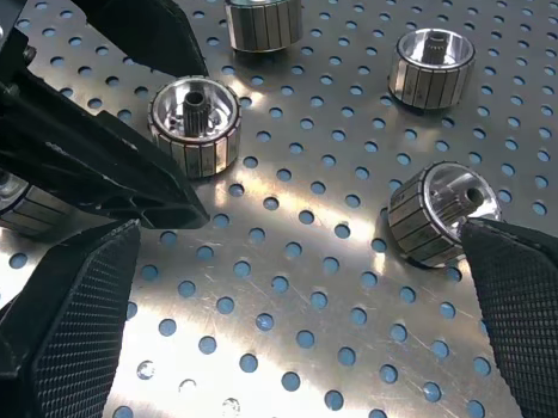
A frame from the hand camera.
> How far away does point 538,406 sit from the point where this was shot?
3.2 in or so.
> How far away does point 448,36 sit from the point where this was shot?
9.2 in or so.
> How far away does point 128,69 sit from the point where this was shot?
8.9 in or so.
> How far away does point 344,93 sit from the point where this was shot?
9.5 in or so.
